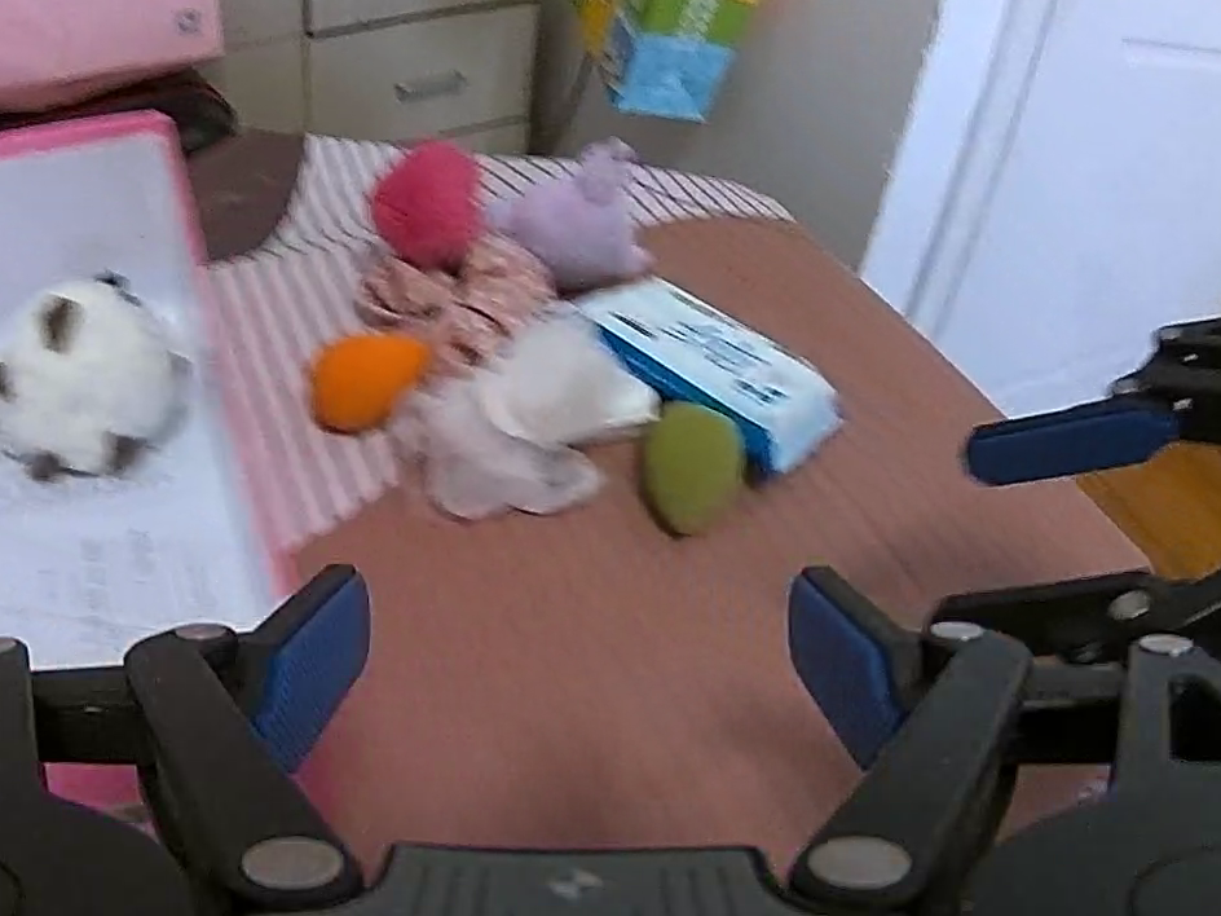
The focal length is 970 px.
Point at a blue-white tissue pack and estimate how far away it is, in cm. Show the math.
Location: (691, 351)
Endpoints: (616, 287), (819, 445)
Size in pixels = sqrt((819 - 616)^2 + (445 - 287)^2) = 257 px
True size: about 12.5 cm
Distance from the camera = focal length * true size / size in pixels = 970 * 12.5 / 257 = 47.2 cm
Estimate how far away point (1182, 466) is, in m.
1.417
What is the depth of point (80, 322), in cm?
33.7
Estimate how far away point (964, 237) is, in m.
0.933
